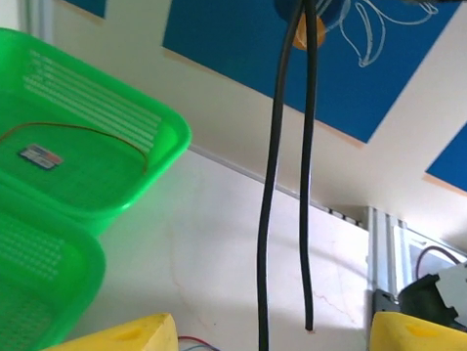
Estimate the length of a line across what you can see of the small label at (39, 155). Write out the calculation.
True size: about 5.2 cm
Edges: (26, 149), (57, 165)
Apparent size = sqrt((57 - 26)^2 + (165 - 149)^2) = 35 px
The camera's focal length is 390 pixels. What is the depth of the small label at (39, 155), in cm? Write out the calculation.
Distance from the camera = focal length * true size / apparent size = 390 * 5.2 / 35 = 57.9 cm
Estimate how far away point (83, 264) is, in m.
0.39
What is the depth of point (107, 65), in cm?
73.5
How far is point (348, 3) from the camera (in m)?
0.58
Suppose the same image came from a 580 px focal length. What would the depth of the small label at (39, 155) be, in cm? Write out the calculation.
Distance from the camera = focal length * true size / apparent size = 580 * 5.2 / 35 = 86.2 cm
